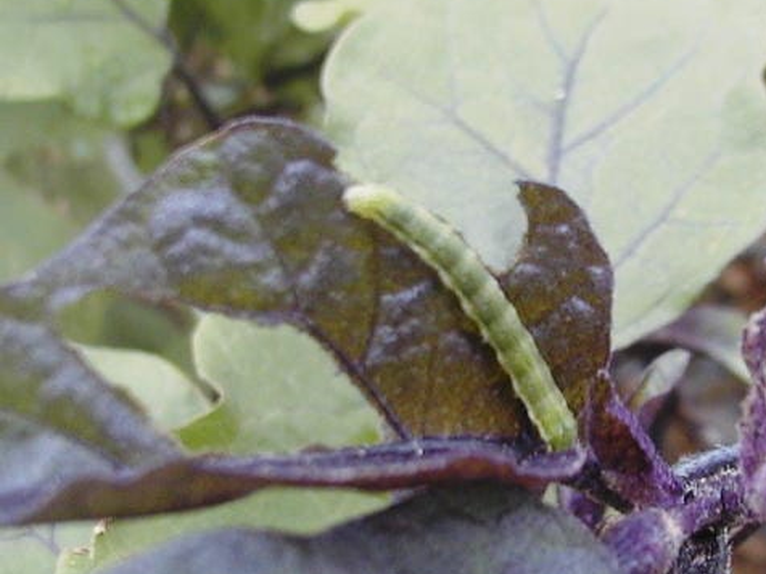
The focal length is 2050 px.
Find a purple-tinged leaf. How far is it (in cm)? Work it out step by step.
Location: (343, 278)
Edges: (97, 221), (604, 351)
Span in pixels = sqrt((604 - 97)^2 + (351 - 221)^2) = 523 px
Actual span: about 4.7 cm
Depth = focal length * actual span / span in pixels = 2050 * 4.7 / 523 = 18.4 cm
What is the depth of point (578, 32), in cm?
25.3
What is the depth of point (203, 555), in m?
0.158
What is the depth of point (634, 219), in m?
0.240
